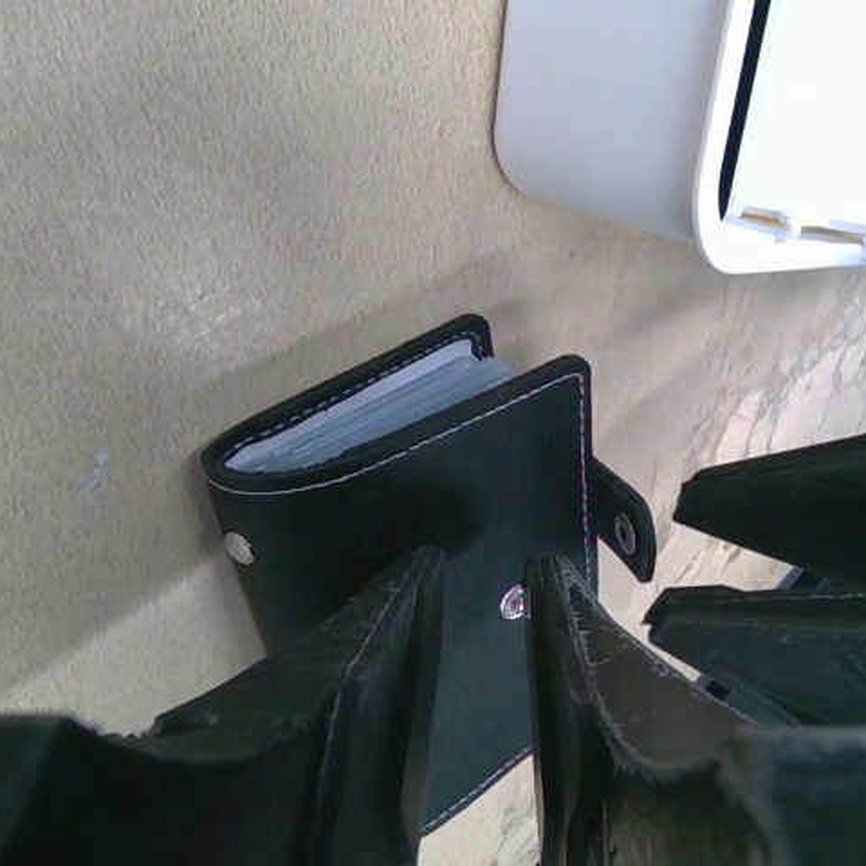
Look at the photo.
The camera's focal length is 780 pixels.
Q: how far the black card holder at pixel (x=482, y=486) from gripper fingers
Measure in m. Tell me briefly.
A: My estimate: 0.015 m.
